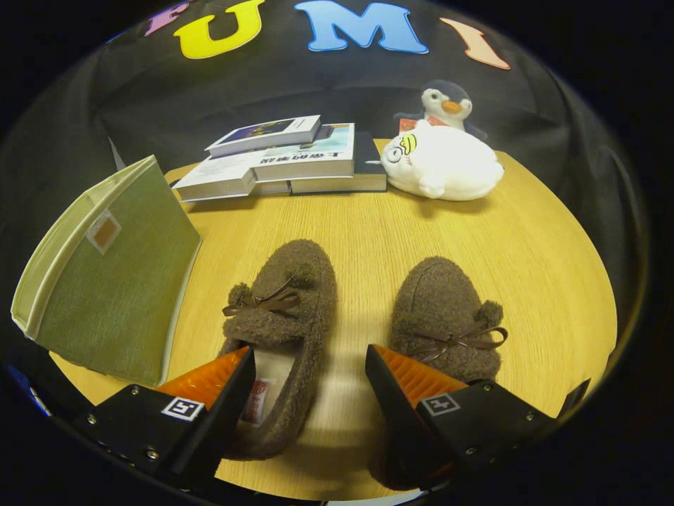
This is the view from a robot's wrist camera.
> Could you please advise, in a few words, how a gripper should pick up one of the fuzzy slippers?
Gently pinch the side wall near the opening.
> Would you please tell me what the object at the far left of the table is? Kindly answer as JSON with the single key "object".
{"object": "green fabric storage box"}
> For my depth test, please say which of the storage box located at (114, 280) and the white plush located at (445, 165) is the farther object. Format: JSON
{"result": "white plush"}
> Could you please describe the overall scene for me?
A two-fingered gripper with orange inner pads reaches over a light wooden table, where a pair of fuzzy brown footwear with bows sits. Around it are a green fabric box, a stack of books and a couple of plush toys. Behind the table hangs dark fabric with colourful letters on it.
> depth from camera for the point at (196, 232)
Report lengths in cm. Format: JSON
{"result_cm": 30.4}
